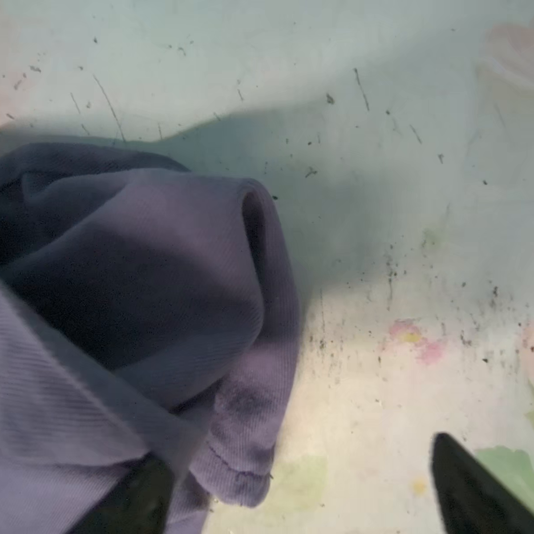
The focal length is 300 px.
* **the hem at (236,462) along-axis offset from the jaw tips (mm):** 34
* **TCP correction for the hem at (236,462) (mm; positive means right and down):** -30, 58
